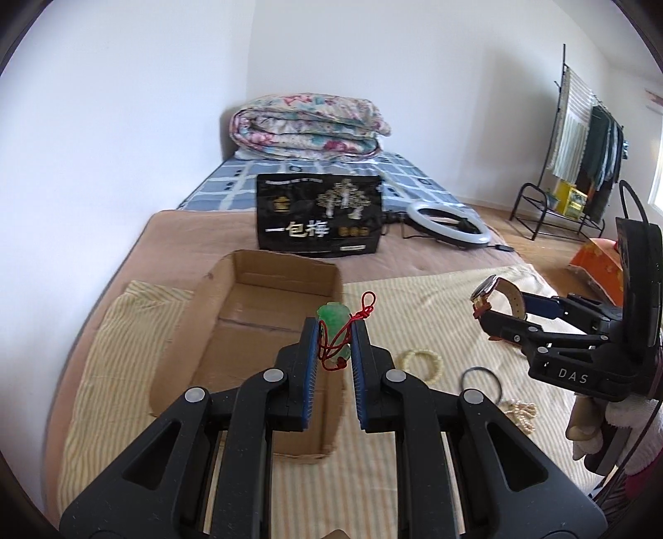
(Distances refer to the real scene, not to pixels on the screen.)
**Question:** What is the distance between the spot at pixel (271, 260) and the spot at pixel (291, 199), measured point to point?
**Answer:** The 3D distance between the spot at pixel (271, 260) and the spot at pixel (291, 199) comes to 13 centimetres.

**Question:** Checking: how far is the spot at pixel (291, 199) from my camera right now?
**Answer:** The spot at pixel (291, 199) has a depth from the camera of 44 centimetres.

**Question:** The spot at pixel (332, 325): less than 20 centimetres from camera? Answer yes or no.
**Answer:** yes

**Question:** Calculate the distance from the spot at pixel (385, 179) to the spot at pixel (332, 156).
**Answer:** A string stretched from the spot at pixel (385, 179) to the spot at pixel (332, 156) would measure 30 centimetres.

**Question:** How far is the spot at pixel (385, 179) from me, looking through this camera?
**Answer:** The range from the camera to the spot at pixel (385, 179) is 102 centimetres.

**Question:** Given 52 centimetres, is the spot at pixel (271, 260) nearer the camera than that? Answer yes or no.
**Answer:** yes

**Question:** Next: depth of the spot at pixel (469, 199) minus depth of the spot at pixel (332, 156).
**Answer:** The additional distance from the camera to the spot at pixel (469, 199), beyond the spot at pixel (332, 156), is 76 centimetres.

